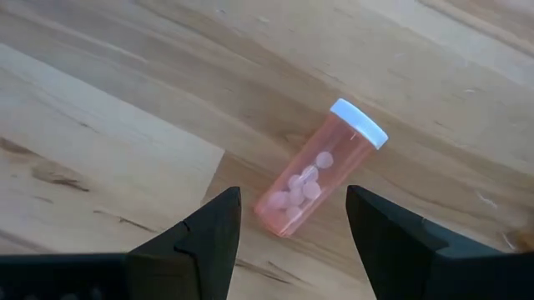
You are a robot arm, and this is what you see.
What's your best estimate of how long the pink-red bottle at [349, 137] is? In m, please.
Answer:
0.072
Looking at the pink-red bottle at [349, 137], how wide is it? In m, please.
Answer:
0.025
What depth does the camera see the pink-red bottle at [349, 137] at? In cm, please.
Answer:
13.0
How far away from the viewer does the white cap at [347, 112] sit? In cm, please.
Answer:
12.3
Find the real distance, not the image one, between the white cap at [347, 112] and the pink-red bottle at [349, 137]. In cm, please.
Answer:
1.3
